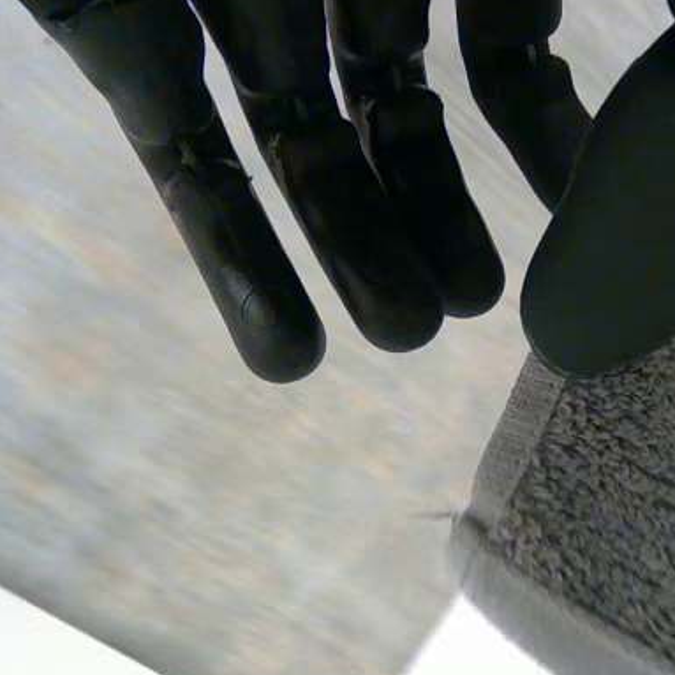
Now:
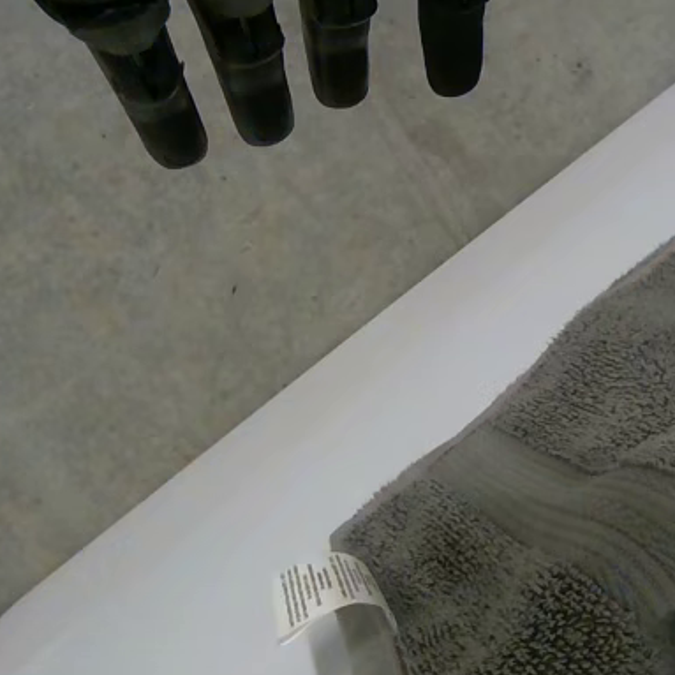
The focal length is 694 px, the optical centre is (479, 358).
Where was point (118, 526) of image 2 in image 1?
[441, 638]
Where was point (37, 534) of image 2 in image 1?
[375, 661]
